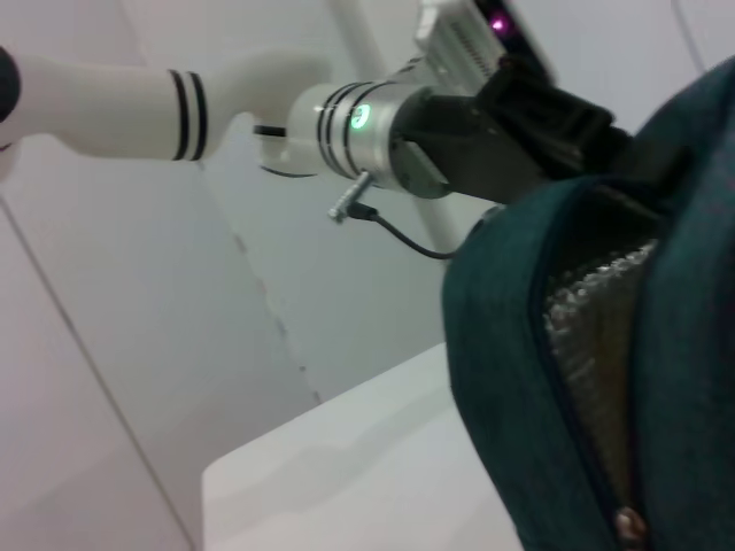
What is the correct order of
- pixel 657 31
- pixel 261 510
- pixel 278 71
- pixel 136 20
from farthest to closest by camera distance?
pixel 136 20 > pixel 657 31 > pixel 261 510 > pixel 278 71

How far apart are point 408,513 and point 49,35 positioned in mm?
1276

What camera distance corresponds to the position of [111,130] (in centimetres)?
43.4

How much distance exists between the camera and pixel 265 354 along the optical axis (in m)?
1.465

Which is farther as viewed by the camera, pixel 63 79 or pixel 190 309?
pixel 190 309

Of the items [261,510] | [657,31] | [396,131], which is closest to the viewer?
[396,131]

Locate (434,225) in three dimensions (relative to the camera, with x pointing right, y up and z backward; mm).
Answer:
(119, 105, -1390)

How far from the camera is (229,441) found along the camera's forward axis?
1.443m

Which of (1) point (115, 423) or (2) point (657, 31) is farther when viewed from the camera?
(1) point (115, 423)

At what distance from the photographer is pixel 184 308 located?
143.3cm

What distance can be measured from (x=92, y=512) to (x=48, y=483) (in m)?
0.104

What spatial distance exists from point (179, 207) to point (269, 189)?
18.6 cm

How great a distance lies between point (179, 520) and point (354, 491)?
3.513 feet

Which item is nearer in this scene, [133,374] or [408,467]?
[408,467]

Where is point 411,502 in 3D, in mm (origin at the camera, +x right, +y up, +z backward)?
(24, -149, -464)

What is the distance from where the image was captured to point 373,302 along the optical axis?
4.739 ft

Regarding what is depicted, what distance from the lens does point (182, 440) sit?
1420mm

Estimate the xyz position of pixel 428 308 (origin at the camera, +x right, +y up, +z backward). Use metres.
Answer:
(0.111, -0.063, -1.438)

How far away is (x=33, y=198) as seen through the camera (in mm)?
1389

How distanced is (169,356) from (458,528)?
1.118 metres

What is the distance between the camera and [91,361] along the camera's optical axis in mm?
1402

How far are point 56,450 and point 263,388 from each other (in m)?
0.421

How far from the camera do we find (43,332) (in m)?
1.392
